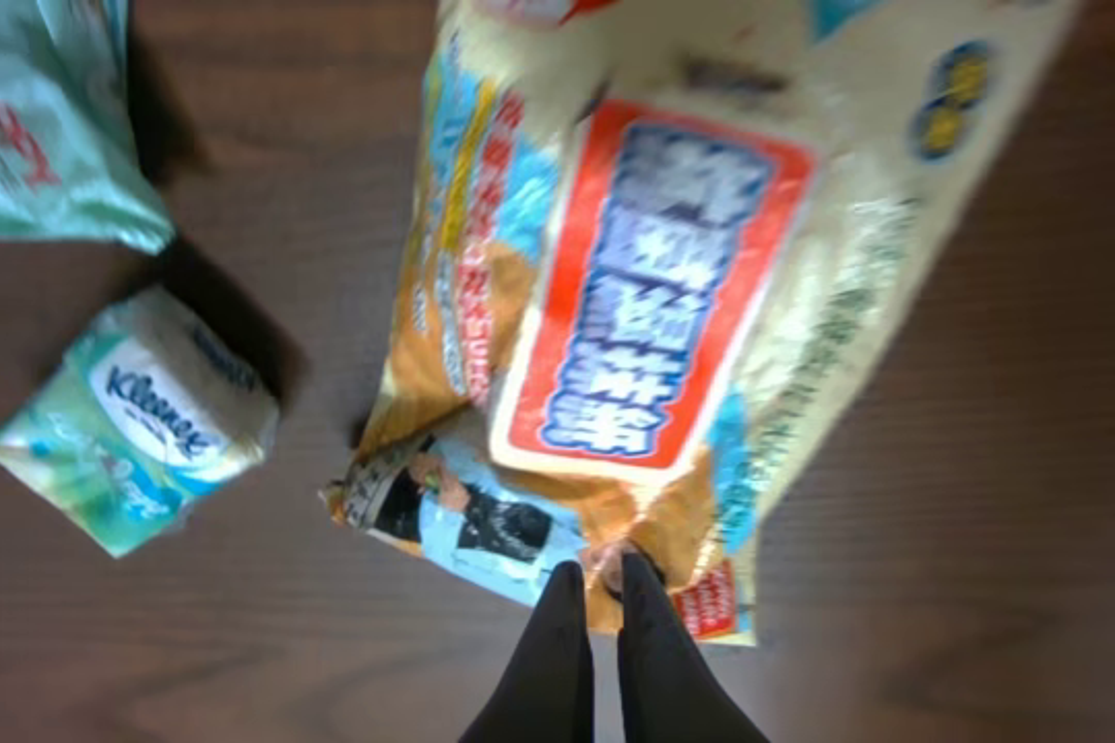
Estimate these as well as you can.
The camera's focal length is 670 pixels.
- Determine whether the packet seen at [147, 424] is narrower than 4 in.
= Yes
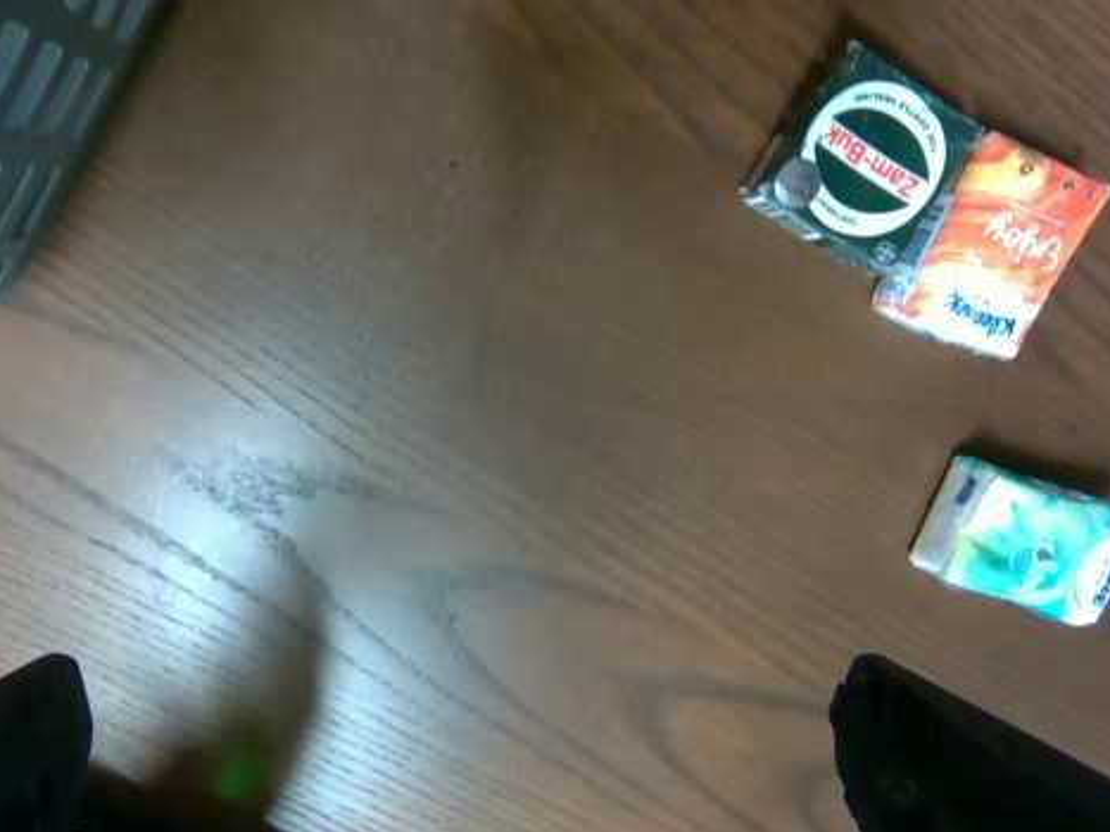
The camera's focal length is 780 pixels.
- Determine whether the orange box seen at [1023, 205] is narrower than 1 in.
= No
